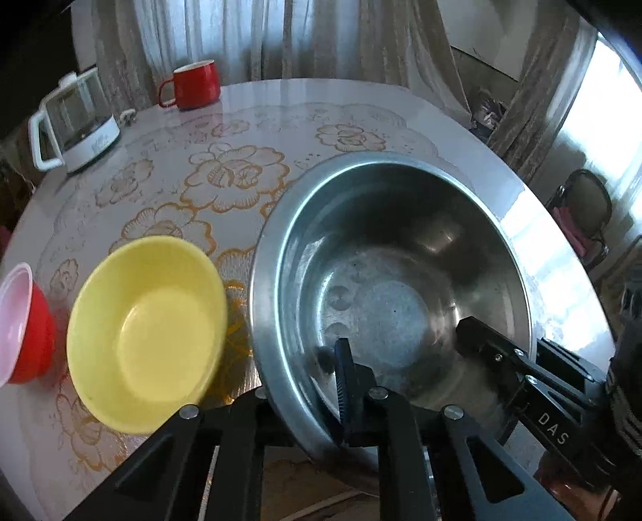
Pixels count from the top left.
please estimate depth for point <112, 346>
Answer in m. ~0.123 m
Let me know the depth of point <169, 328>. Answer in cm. ~14.5 cm
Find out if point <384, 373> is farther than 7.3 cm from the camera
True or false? true
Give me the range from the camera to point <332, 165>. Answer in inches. ~4.4 in
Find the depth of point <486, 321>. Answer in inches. ~5.6 in
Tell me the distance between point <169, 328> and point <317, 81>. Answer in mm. ~592 mm
